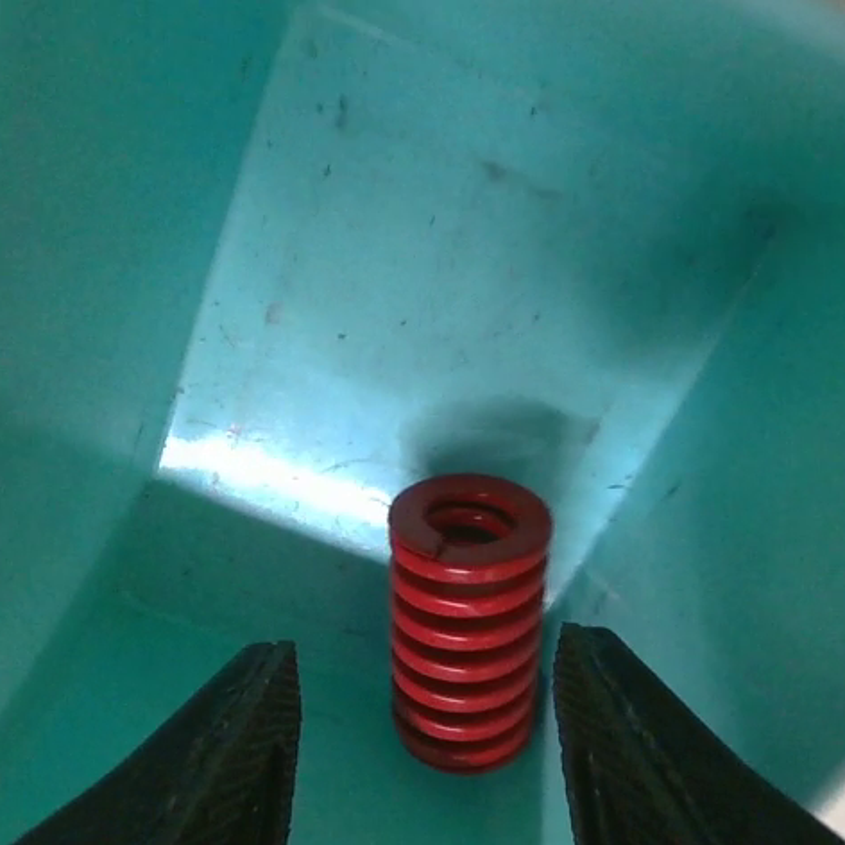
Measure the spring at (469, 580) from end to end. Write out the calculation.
True size ≈ 6.0 cm
Opposite edges: (469, 475), (469, 772)
Size in the image = 772 - 475 = 297 px
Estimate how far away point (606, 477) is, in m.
0.141
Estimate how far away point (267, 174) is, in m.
0.117
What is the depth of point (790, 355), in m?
0.111
